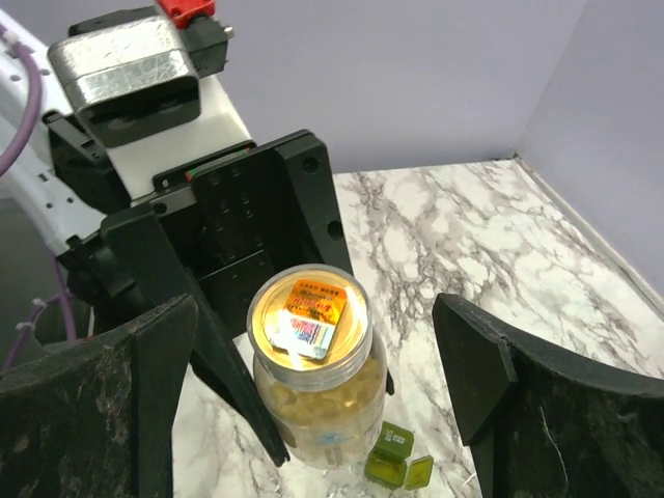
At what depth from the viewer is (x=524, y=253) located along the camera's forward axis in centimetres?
67.7

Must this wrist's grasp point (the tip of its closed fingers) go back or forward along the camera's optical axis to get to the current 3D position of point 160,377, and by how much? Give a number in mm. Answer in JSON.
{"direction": "back", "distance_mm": 33}

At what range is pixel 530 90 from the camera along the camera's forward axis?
80.7cm

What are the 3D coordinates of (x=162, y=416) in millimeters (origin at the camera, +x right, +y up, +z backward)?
(-49, -48, -117)

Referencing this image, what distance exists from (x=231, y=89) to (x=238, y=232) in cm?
51.8

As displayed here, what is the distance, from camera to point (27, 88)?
0.274 meters

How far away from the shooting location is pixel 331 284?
0.134 meters

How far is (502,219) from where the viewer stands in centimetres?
73.3

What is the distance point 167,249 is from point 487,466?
135 mm

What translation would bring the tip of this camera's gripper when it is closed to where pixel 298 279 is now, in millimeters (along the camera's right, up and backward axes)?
(-5, 9, 12)

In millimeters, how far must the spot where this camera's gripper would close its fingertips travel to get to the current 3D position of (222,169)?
74

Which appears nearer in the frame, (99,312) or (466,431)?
(466,431)

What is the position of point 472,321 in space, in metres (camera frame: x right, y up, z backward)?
(0.038, -0.019, -0.112)

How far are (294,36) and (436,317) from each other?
583 millimetres

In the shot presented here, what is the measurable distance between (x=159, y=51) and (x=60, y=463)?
0.401 ft

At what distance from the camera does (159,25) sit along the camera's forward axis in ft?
0.446

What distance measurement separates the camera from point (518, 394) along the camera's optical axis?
0.085 meters

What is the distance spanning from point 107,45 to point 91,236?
321 mm

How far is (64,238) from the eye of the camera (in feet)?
1.278

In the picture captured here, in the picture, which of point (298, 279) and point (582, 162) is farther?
point (582, 162)

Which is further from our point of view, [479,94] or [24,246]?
[479,94]

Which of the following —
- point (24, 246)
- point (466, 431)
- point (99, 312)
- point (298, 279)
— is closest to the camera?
point (466, 431)

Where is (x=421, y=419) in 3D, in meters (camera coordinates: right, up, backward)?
(0.102, -0.195, -0.470)

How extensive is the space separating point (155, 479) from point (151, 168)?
0.122 m

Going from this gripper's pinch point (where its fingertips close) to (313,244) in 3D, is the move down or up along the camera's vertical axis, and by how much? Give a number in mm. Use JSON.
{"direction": "up", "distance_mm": 21}

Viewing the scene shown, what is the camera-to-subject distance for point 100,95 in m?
0.128

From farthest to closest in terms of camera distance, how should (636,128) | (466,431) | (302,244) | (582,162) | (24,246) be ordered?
(582,162)
(636,128)
(24,246)
(302,244)
(466,431)
